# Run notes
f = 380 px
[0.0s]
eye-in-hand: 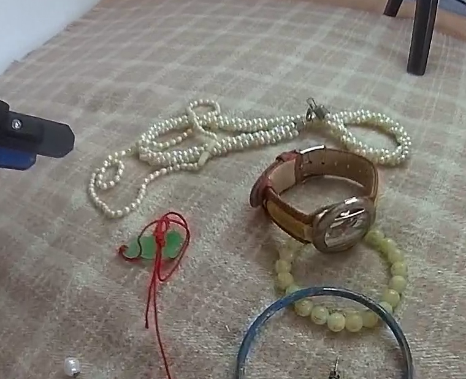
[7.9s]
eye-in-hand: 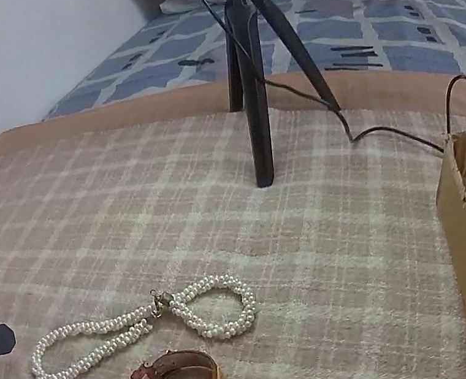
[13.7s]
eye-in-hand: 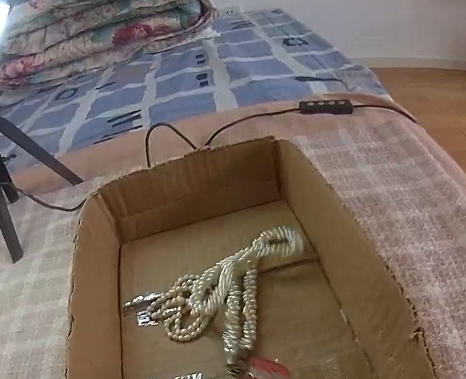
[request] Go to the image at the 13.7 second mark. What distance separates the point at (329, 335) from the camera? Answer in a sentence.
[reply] The point at (329, 335) sits 22.0 cm from the camera.
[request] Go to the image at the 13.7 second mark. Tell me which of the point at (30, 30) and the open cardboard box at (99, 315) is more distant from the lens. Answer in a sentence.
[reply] Given the point at (30, 30) and the open cardboard box at (99, 315), the farther one from the lens is the point at (30, 30).
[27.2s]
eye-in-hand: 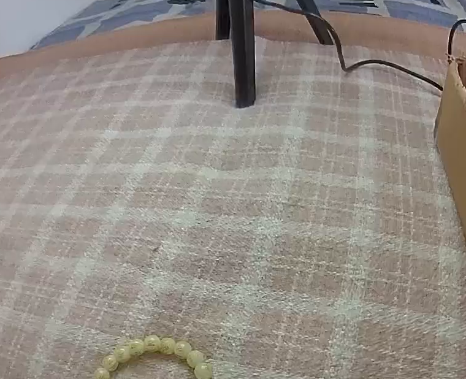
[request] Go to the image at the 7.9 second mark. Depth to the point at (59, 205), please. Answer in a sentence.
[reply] The range from the camera to the point at (59, 205) is 37.5 cm.
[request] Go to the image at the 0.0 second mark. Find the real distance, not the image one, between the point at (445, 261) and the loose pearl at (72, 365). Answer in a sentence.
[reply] As the crow flies, the point at (445, 261) to the loose pearl at (72, 365) is 18.0 cm.
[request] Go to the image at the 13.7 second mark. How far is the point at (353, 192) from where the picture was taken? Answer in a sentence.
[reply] The distance between the camera and the point at (353, 192) comes out to 33.8 cm.
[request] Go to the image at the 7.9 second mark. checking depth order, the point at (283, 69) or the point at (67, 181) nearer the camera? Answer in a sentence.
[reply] Between the point at (283, 69) and the point at (67, 181), the one closer to the camera is the point at (67, 181).
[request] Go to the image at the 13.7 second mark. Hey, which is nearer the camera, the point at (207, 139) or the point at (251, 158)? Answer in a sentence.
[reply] Depth-wise, of the point at (207, 139) and the point at (251, 158), the nearer is the point at (251, 158).
